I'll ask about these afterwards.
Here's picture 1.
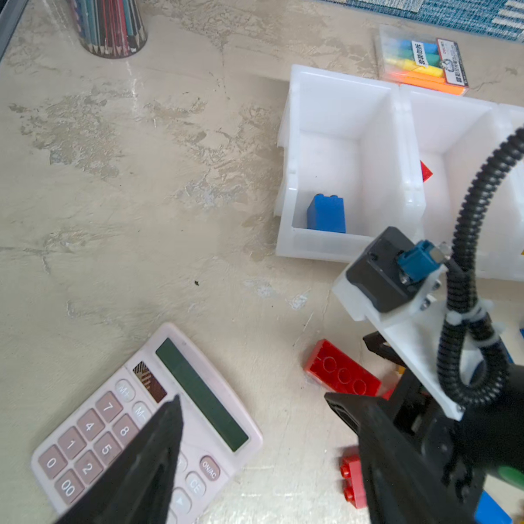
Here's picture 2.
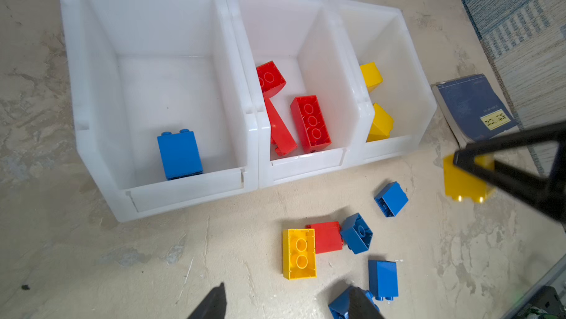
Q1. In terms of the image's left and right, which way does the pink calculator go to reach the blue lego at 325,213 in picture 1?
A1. Right.

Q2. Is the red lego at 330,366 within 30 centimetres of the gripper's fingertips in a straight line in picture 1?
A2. Yep.

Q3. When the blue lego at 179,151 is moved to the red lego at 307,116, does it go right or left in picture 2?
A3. Right.

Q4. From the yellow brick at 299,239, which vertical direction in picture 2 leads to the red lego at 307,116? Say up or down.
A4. Up.

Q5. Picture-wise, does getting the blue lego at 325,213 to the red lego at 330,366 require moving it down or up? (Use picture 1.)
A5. Down.

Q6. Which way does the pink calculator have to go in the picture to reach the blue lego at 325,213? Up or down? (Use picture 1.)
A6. Up.

